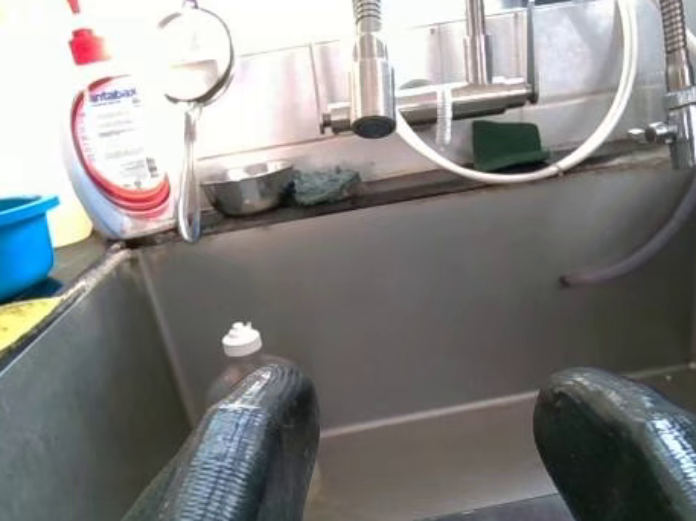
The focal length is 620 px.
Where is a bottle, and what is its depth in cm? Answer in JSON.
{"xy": [111, 154], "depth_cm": 48.4}
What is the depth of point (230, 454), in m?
0.067
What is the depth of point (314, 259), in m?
0.536
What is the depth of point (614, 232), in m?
0.555
